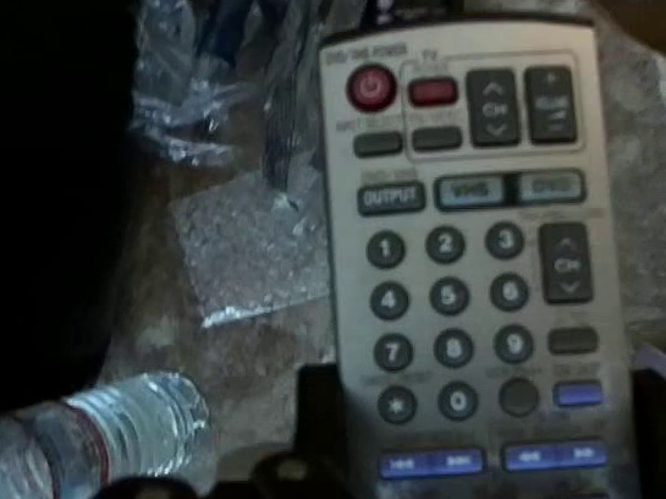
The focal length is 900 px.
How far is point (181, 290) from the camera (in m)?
0.57
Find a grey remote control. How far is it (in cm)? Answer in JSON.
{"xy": [477, 273], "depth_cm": 15.2}
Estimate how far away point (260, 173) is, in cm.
51.0
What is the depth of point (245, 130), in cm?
50.2
